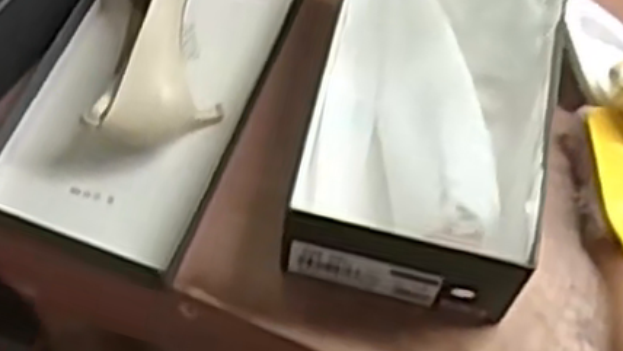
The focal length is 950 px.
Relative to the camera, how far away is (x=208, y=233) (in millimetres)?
692

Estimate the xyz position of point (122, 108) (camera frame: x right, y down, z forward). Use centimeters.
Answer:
(-13.6, -4.8, 67.4)

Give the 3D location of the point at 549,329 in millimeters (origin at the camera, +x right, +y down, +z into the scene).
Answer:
(157, 103, 680)

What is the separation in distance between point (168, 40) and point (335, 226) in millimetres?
194

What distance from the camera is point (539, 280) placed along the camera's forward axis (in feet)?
2.274

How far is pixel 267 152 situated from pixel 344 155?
0.058 meters

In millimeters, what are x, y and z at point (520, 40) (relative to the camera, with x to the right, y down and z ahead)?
(147, -98, 706)

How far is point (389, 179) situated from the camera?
2.347 ft

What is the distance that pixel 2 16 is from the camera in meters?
0.686

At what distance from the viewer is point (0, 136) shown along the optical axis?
70.5 cm

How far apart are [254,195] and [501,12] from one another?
22.2cm

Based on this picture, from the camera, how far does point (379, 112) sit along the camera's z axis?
2.439ft

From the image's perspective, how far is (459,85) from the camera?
0.655 meters

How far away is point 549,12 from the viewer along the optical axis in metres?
0.678

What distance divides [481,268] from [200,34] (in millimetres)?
292

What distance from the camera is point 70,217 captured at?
2.263 feet
